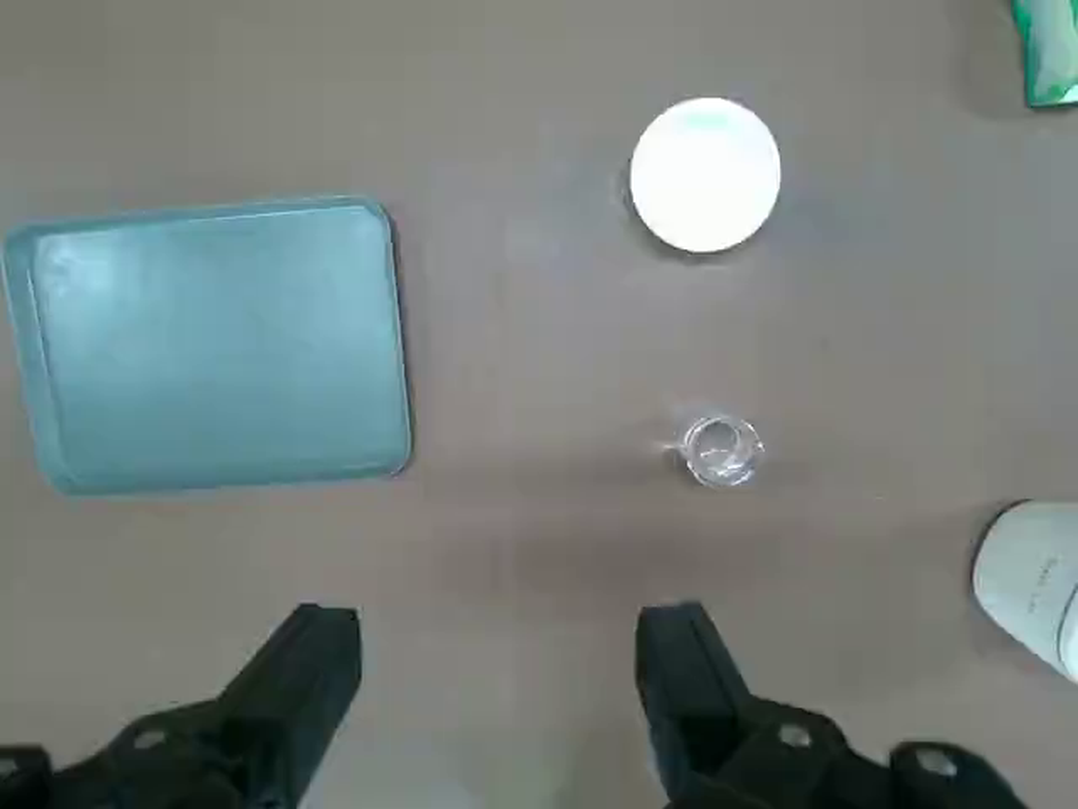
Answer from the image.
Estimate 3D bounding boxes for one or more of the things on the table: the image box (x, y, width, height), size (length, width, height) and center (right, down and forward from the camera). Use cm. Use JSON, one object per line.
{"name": "white round lid", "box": [630, 98, 152, 155], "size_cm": [11.8, 11.5, 3.9], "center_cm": [13.5, -18.7, 54.4]}

